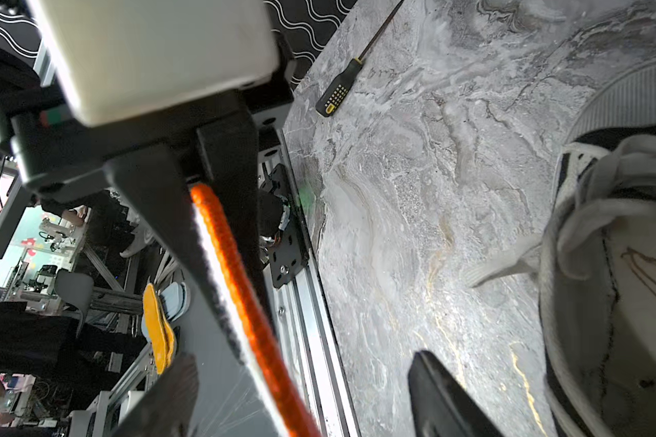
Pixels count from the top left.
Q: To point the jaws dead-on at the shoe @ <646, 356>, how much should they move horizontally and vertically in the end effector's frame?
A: right by 7.0 in; down by 2.8 in
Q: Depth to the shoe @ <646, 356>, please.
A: 7.0 in
